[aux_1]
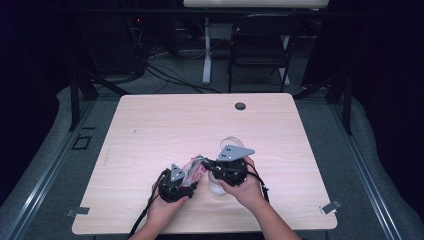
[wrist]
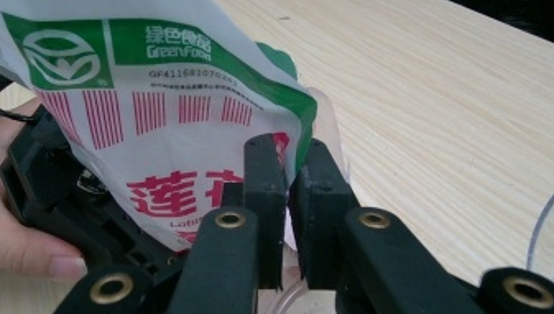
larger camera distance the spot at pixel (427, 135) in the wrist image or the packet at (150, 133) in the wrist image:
The spot at pixel (427, 135) in the wrist image.
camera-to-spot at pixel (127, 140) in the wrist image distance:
10 centimetres.
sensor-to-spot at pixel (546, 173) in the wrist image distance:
29 centimetres.
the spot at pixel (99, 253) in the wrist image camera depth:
17 centimetres.
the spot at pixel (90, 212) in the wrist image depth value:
17 centimetres.
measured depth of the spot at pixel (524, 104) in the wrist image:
35 centimetres.
